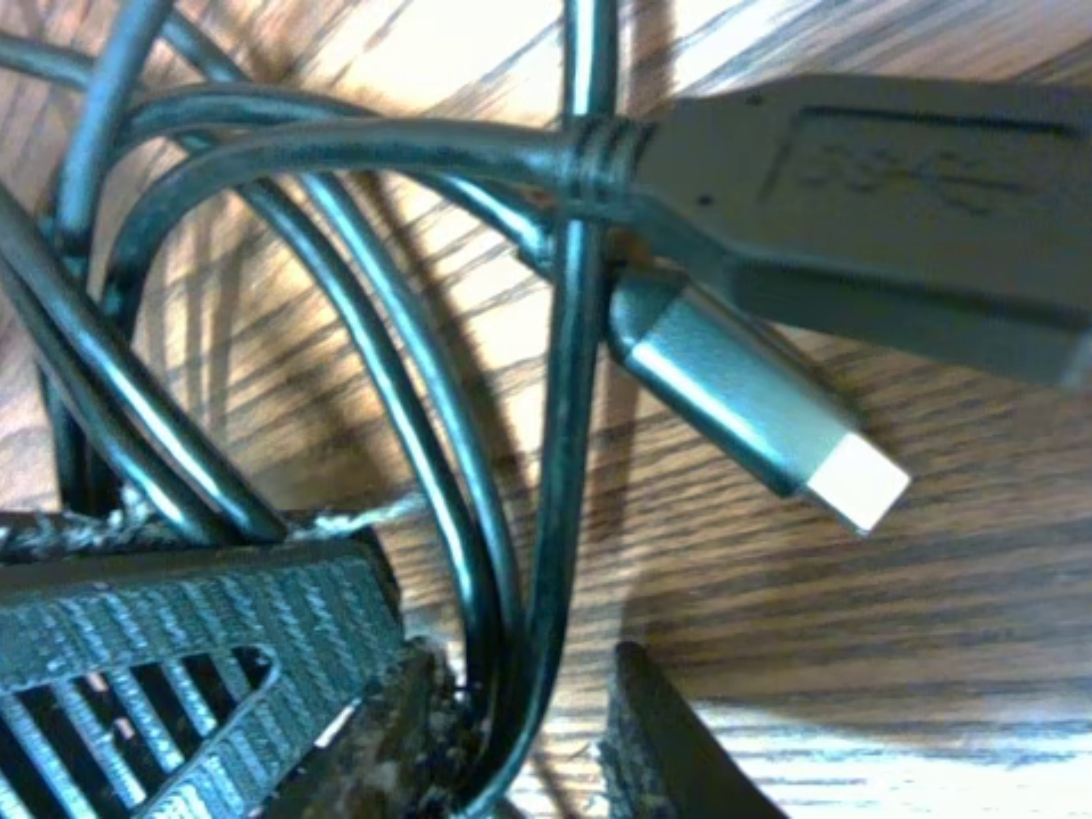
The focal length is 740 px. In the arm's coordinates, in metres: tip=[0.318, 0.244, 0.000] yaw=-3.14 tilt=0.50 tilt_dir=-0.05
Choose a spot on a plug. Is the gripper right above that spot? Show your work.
Plug: at (895, 212)
Where the gripper would land: (535, 676)
Offset right in the image ≈ 0.032 m
Offset up in the image ≈ 0.062 m
Image right, in the arm's axes = (cos(yaw), sin(yaw)) = (cos(-3.14), sin(-3.14)) = (-1.000, -0.002)
Image up, in the arm's axes = (-sin(yaw), cos(yaw)) = (0.002, -1.000)
Move = offset right × image right + offset up × image up = 0.032 × (-1.000, -0.002) + 0.062 × (0.002, -1.000) = (-0.032, -0.062) m
New position = tip + move = (0.318, 0.244) + (-0.032, -0.062) = (0.286, 0.182) m
Distance to move = √((-0.032)² + (-0.062)²) = 0.070 m
Lined up (within 0.02 m)? 0.070 ≥ 0.02, so no
